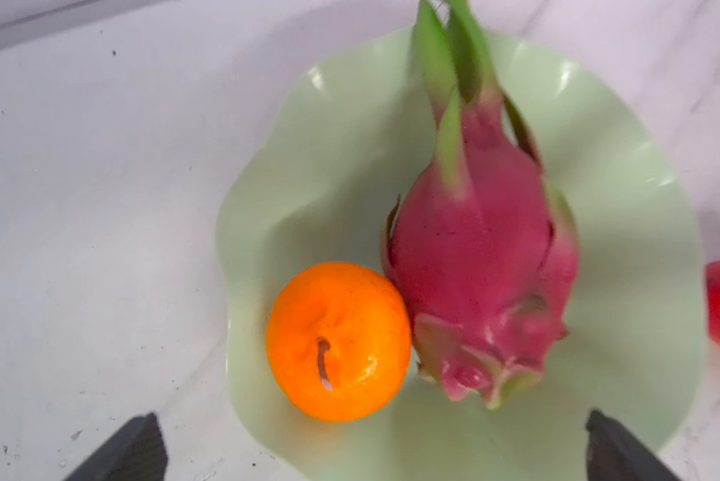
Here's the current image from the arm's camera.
A crop window is centered on the orange at pixel (338, 342). To re-center it on the dragon fruit at pixel (477, 262), which way should it slide, left or right? -> right
When handing tools across in bottom-to-top image order, which of the orange at pixel (338, 342) or the dragon fruit at pixel (477, 262) passes over first? -> the orange
Quick one, camera's view: which side of the dragon fruit at pixel (477, 262) is farther from the gripper, left or right? -> right
Which of the orange at pixel (338, 342) or the dragon fruit at pixel (477, 262) survives longer if the picture is cropped upward from its bottom? -> the dragon fruit
